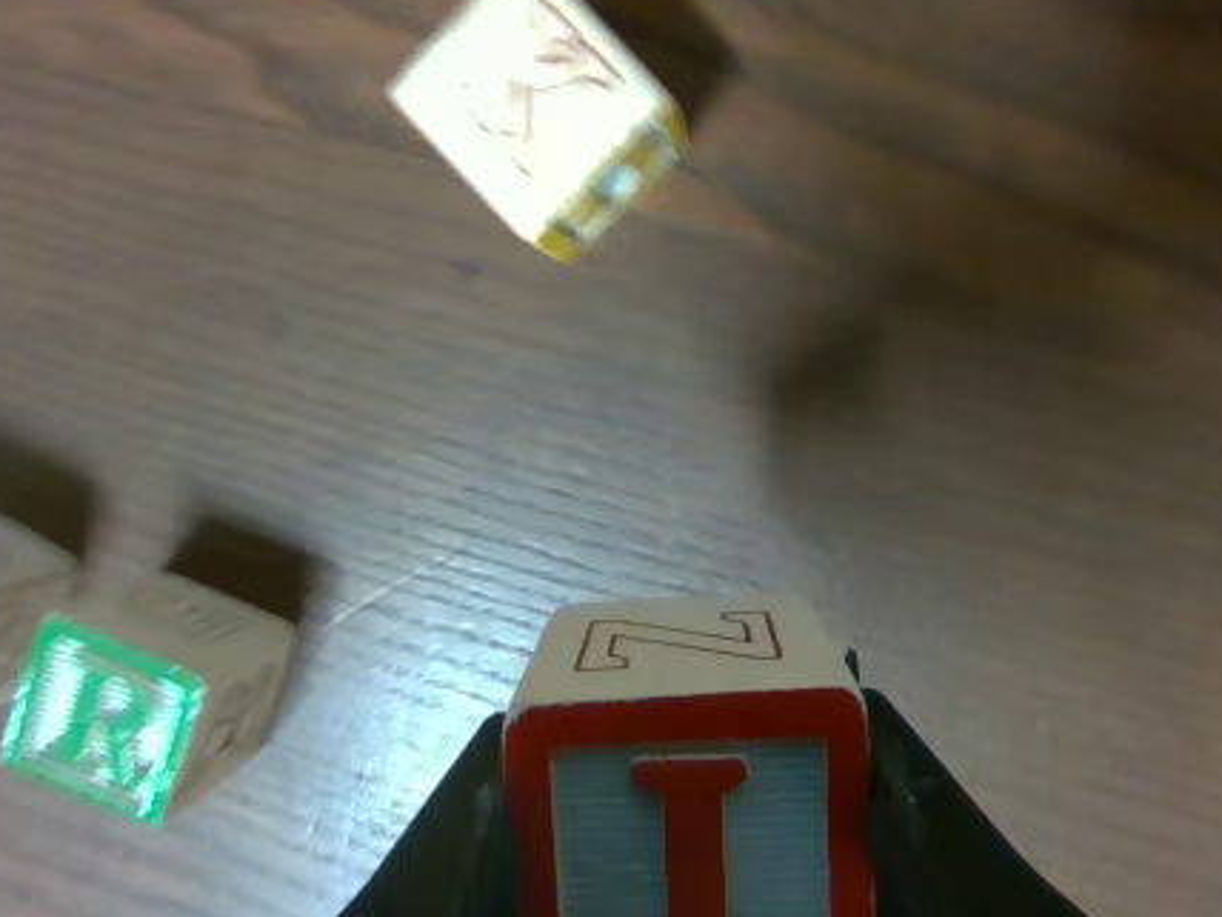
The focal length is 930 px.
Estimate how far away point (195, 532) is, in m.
0.177
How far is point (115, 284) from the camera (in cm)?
17.4
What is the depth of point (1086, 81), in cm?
15.4
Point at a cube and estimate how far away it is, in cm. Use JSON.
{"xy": [161, 655], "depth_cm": 14.9}
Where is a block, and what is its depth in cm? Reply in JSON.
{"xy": [686, 721], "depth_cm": 7.6}
